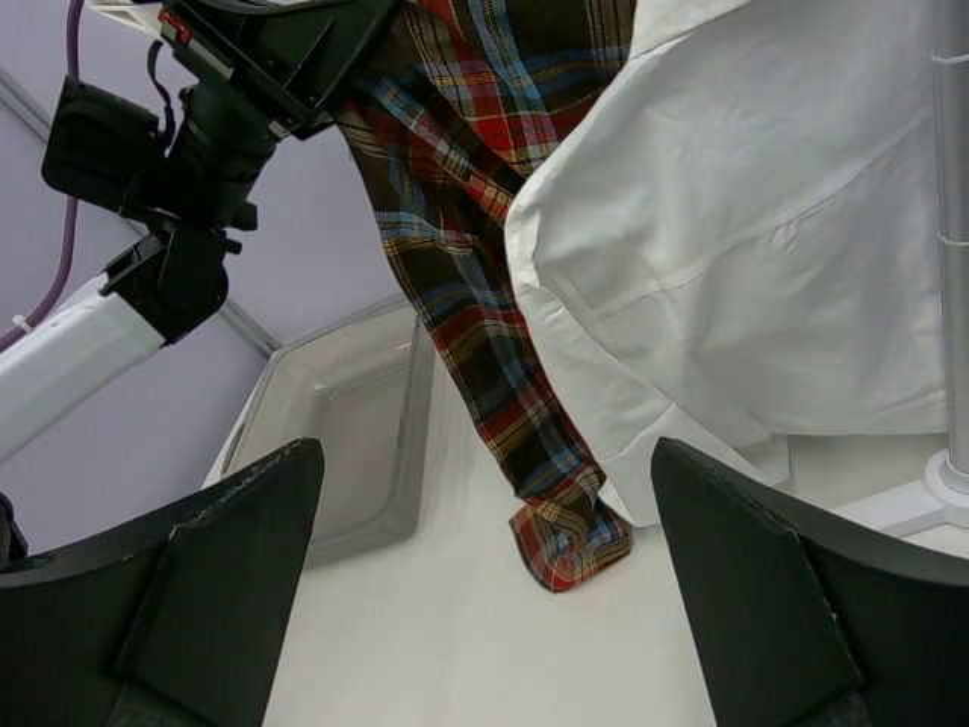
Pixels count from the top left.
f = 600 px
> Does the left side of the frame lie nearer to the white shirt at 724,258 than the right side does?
No.
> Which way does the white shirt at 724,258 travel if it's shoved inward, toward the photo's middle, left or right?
Left.
